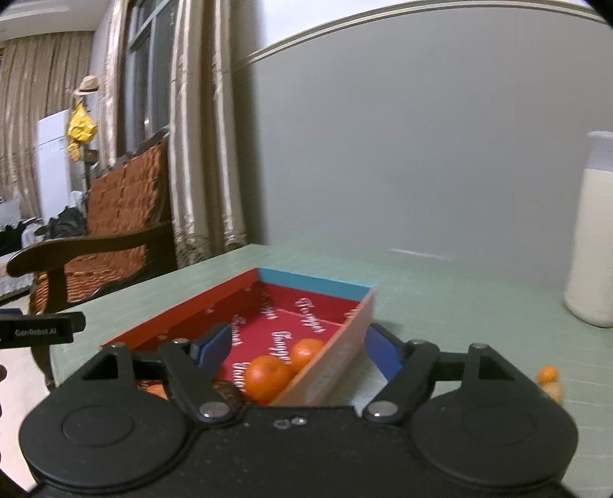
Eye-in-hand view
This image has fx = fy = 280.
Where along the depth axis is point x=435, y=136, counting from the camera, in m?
0.459 m
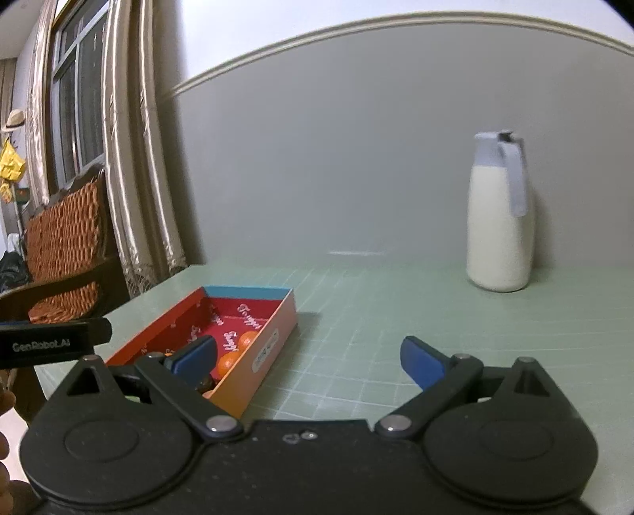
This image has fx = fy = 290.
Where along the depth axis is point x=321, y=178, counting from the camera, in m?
0.661 m
